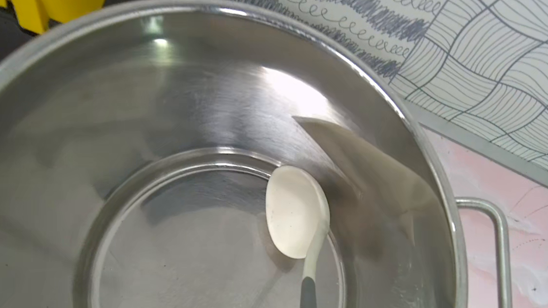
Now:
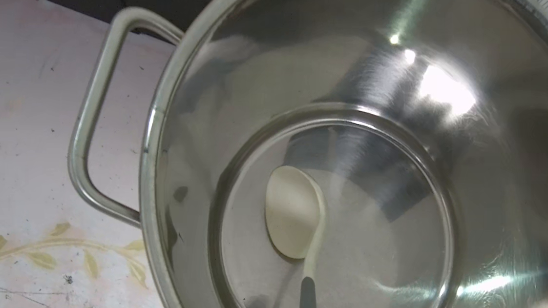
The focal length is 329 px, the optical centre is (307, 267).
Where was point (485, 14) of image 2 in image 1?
[329, 77]
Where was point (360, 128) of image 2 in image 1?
[247, 173]
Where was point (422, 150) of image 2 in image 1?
hidden
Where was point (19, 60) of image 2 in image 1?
out of view
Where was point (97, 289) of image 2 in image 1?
out of view
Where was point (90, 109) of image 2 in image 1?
out of view
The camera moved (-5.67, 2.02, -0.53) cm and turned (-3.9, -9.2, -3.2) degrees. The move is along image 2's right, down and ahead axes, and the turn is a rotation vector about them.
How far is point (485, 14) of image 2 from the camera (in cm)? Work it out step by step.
In image 1: (329, 77)
Lens distortion: small, but non-square pixels can throw off triangulation
Depth by eye ≈ 20.4 cm
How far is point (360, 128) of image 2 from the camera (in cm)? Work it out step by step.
In image 1: (247, 173)
Lens distortion: small, but non-square pixels can throw off triangulation
Depth by eye ≈ 34.1 cm
